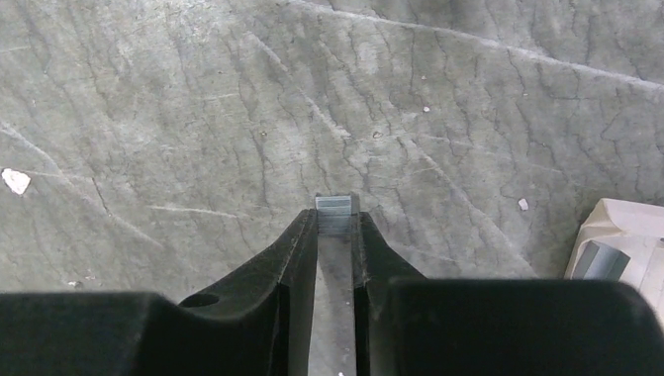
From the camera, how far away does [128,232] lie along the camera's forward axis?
6.39 inches

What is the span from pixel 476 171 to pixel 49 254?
161mm

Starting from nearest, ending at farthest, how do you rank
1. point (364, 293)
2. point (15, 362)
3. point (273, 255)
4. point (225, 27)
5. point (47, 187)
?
point (15, 362) → point (364, 293) → point (273, 255) → point (225, 27) → point (47, 187)

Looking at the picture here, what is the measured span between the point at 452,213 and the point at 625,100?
6.8 centimetres

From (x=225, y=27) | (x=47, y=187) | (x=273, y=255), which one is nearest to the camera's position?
(x=273, y=255)

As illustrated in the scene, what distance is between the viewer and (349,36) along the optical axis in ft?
0.45

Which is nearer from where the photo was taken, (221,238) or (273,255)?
(273,255)

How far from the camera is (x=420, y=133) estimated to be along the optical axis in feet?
0.47

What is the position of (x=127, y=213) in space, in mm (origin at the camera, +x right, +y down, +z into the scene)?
(-75, 9, 160)

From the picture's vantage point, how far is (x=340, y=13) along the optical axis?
0.443 ft

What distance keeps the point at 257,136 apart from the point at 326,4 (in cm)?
4.9

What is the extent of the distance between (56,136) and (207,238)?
0.06m

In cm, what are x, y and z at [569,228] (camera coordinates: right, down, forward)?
(8.4, 1.4, 14.9)

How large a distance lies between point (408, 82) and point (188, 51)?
7.3 centimetres

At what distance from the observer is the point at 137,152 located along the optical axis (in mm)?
153

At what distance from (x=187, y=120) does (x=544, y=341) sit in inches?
5.48

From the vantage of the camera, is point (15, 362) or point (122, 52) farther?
point (122, 52)

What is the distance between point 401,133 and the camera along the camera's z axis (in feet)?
0.47

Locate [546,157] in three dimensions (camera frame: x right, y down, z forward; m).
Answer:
(0.073, -0.010, 0.143)

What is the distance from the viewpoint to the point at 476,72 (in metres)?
0.14

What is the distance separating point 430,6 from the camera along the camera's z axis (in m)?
0.13

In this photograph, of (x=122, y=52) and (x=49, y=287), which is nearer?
(x=122, y=52)

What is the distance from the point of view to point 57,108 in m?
0.15
